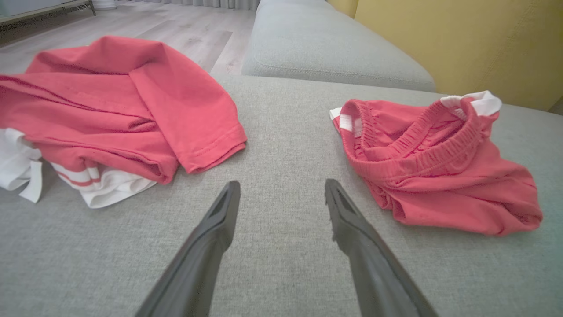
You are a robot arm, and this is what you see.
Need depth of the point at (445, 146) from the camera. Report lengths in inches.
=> Roughly 6.4 in.
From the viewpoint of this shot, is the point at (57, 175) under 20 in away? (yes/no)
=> Yes.
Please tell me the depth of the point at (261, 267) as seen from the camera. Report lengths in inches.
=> Roughly 5.7 in.
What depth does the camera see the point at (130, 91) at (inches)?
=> Roughly 8.2 in.
